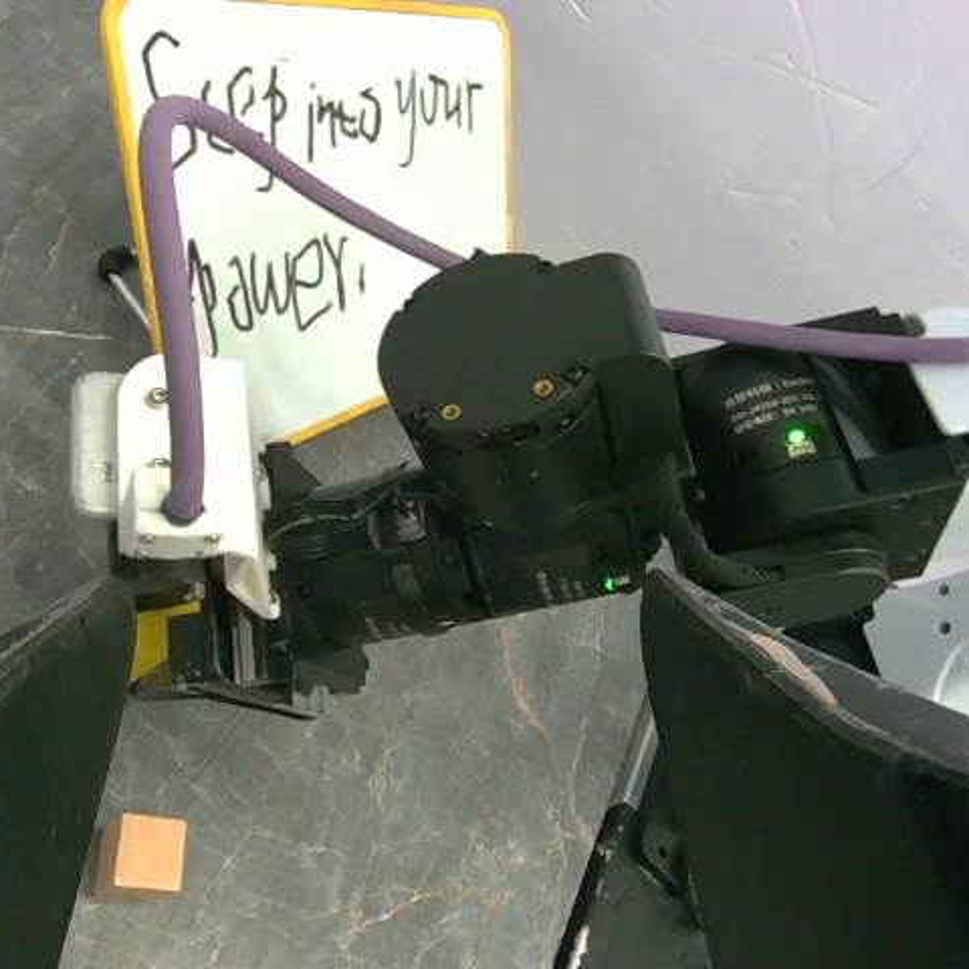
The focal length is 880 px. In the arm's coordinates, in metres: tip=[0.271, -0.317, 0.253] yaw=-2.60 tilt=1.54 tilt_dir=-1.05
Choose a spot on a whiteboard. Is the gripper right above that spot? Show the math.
Whiteboard: pixel (366, 81)
Spot straight below the gripper: (60, 892)
Gap right in the picture ≈ 0.040 m
Gap up in the picture ≈ 0.363 m
Picture right, in the arm's axes = (cos(yaw), sin(yaw)) = (cos(-2.60), sin(-2.60)) = (-0.857, -0.516)
Picture up, in the arm's axes = (-sin(yaw), cos(yaw)) = (0.516, -0.857)
Move = gap right × picture right + gap up × picture up = 0.040 × (-0.857, -0.516) + 0.363 × (0.516, -0.857) = (0.153, -0.332) m
Goal = tip + move = (0.271, -0.317) + (0.153, -0.332) = (0.424, -0.649) m
Distance to move = √(0.153² + (-0.332)²) = 0.366 m
Lined up (within 0.02 m)? 0.366 ≥ 0.02, so no
